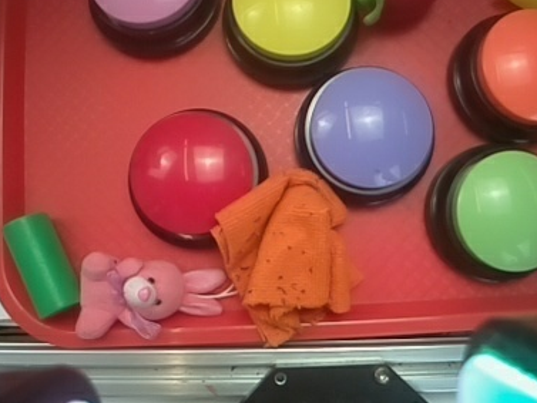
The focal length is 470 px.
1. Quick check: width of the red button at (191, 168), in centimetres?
Close to 8.2 centimetres.
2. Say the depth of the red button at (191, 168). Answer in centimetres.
Estimated at 27.2 centimetres.
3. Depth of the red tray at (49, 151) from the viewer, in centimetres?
The red tray at (49, 151) sits about 30.3 centimetres away.
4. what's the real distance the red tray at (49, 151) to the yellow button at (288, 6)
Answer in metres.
Roughly 0.179 metres.
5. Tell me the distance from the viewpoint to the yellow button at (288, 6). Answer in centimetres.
27.4 centimetres.
